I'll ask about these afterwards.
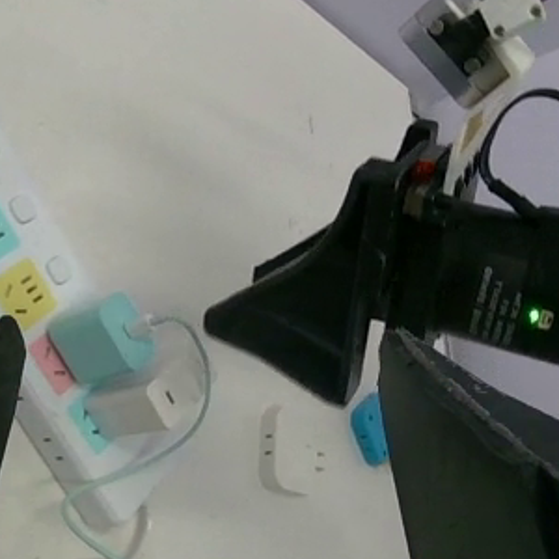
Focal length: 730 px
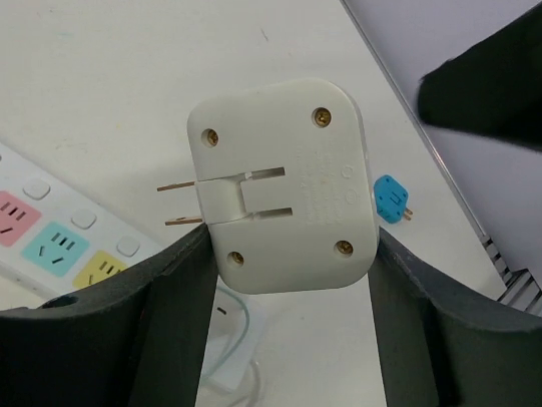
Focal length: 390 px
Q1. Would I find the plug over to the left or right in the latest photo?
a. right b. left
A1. a

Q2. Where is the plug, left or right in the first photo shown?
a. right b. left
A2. b

